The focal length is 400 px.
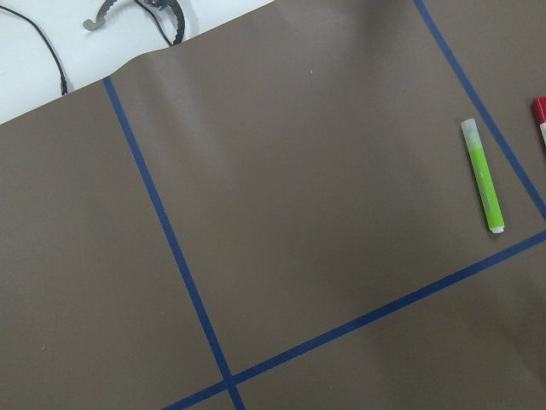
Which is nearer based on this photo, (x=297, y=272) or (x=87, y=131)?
(x=297, y=272)

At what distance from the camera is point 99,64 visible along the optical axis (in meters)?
0.62

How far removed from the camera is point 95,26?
2.056 feet

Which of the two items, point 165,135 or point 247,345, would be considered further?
point 165,135

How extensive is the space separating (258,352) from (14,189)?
36.0cm

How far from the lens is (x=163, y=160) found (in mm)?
486

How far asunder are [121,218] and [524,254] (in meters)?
0.47

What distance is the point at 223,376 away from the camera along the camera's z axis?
44.0 cm

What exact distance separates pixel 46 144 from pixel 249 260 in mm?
297

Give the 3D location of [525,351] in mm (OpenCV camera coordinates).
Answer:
(273, 156, 425)

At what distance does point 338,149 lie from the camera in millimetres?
475

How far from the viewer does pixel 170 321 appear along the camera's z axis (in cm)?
45.3

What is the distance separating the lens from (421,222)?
45.5 centimetres

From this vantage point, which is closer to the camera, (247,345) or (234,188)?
(247,345)

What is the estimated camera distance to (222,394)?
0.44 m

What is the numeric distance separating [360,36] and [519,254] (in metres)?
0.32

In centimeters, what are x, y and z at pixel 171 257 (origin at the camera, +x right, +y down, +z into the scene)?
(-11.9, 6.0, 46.5)

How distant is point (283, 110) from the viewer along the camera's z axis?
1.599 feet

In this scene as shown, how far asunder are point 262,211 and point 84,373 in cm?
27.3

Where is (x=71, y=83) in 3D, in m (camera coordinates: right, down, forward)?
(-0.317, -0.194, 0.621)

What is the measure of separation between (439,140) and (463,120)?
0.04 m
